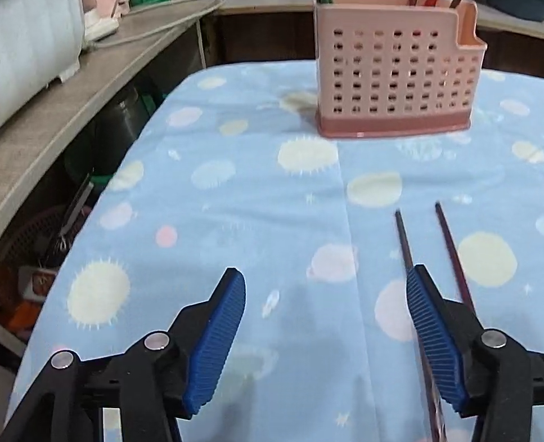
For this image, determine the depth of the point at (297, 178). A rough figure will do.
32 centimetres
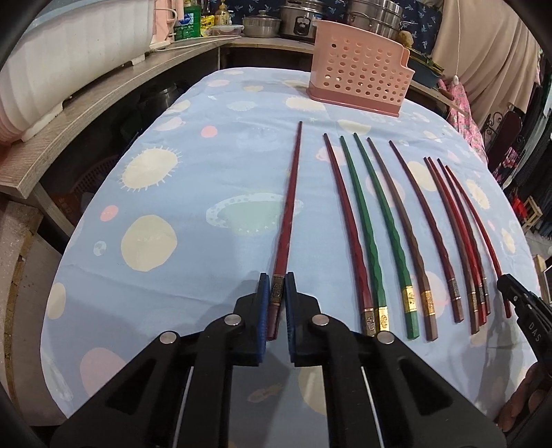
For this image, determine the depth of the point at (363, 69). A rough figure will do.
26 centimetres
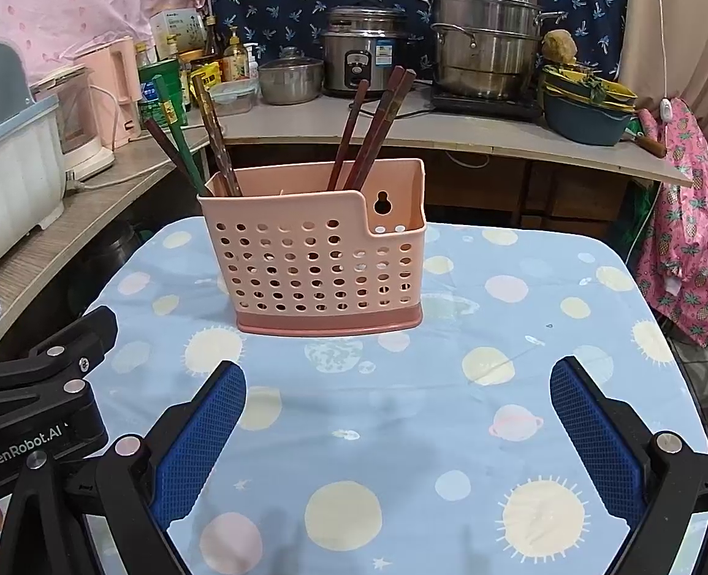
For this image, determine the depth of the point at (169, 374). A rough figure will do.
33 centimetres
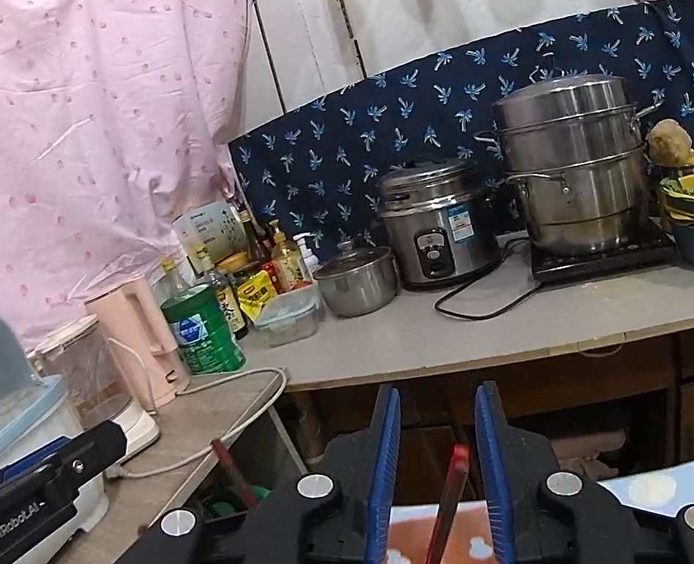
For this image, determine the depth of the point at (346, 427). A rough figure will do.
93 centimetres
